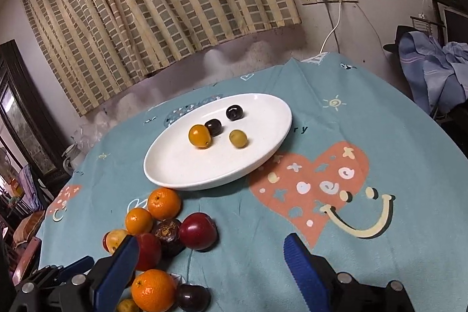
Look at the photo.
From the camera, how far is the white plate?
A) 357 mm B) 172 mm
A) 357 mm

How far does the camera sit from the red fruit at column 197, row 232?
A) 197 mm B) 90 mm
A) 197 mm

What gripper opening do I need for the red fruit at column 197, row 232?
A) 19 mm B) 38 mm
B) 38 mm

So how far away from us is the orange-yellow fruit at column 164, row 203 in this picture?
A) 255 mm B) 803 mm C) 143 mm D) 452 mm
A) 255 mm

